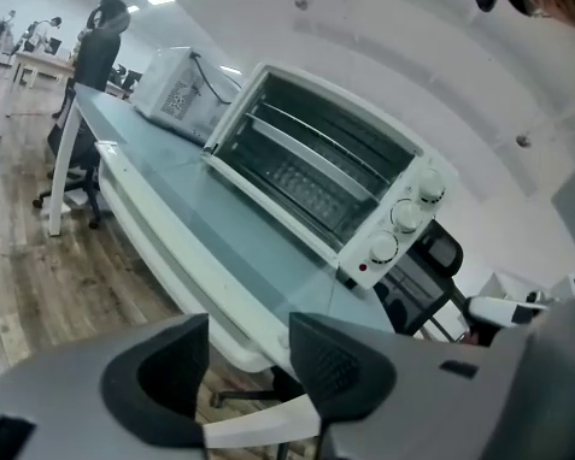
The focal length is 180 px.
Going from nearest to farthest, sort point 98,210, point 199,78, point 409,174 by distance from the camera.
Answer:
point 409,174
point 199,78
point 98,210

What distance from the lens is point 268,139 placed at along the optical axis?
0.351 metres

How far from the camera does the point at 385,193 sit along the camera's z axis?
301 millimetres

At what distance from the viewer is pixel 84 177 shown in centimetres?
69.2

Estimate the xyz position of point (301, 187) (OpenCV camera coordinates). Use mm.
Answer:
(30, -86, 367)

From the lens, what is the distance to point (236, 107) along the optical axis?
0.309m

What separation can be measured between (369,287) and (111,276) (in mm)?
1039

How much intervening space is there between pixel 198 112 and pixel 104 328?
2.966 ft

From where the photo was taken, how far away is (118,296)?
0.583 meters

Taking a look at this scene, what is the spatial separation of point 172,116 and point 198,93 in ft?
0.346

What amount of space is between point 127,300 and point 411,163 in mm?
1075

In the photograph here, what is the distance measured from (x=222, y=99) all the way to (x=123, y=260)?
0.930m

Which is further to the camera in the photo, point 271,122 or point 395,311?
point 395,311

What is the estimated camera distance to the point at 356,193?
307 millimetres

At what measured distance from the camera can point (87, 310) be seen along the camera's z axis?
43.2 cm

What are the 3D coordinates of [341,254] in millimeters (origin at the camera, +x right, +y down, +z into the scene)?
(89, 40, 300)

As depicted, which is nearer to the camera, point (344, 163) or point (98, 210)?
point (344, 163)

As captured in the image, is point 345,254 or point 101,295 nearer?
point 345,254

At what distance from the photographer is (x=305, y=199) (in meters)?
0.368

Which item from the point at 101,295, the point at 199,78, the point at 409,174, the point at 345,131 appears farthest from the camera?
the point at 101,295

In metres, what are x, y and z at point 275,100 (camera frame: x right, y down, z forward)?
(-0.016, -0.274, 0.336)

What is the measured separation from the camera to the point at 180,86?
375 mm

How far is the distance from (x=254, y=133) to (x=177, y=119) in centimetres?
31.2
